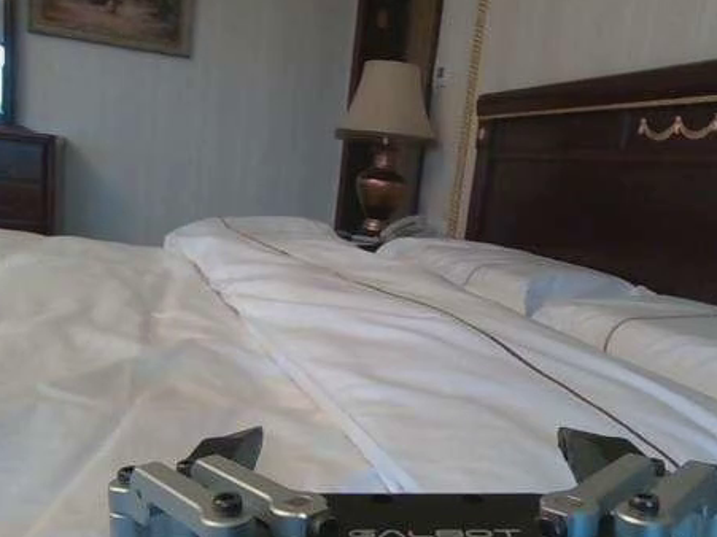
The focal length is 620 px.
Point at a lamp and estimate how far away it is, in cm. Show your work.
Position in the image: (387, 116)
Edges: (359, 196), (413, 65)
Size in pixels = √((413 − 359)² + (196 − 65)²) = 142 px
Physical size ≈ 58.0 cm
Distance = focal length × physical size ÷ size in pixels = 620 × 58.0 ÷ 142 = 253.2 cm
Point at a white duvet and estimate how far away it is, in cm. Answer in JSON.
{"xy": [48, 363], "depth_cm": 69.4}
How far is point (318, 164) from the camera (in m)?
3.868
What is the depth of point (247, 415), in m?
0.595
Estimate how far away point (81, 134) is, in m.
3.353
